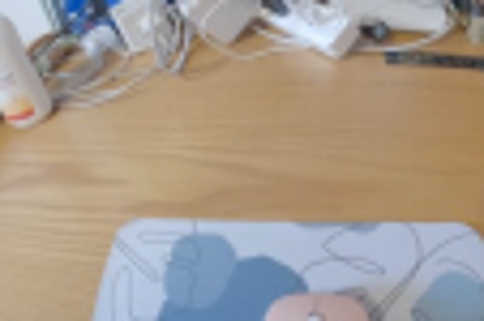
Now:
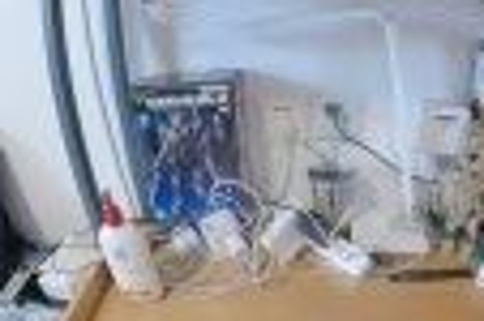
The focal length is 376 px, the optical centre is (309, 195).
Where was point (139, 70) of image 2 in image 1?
out of view
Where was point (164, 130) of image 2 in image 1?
out of view
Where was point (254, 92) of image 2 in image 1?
out of view
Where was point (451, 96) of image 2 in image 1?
out of view
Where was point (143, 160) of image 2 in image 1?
out of view
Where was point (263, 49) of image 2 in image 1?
out of view
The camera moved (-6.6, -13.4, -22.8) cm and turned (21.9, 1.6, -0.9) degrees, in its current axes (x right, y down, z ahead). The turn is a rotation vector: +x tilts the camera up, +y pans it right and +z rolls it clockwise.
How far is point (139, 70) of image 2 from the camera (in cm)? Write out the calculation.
Match in image 1: out of view, so can't triangulate
Depth by eye ≈ 65.0 cm
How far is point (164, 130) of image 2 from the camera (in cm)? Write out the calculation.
Match in image 1: out of view, so can't triangulate
Depth by eye ≈ 62.6 cm
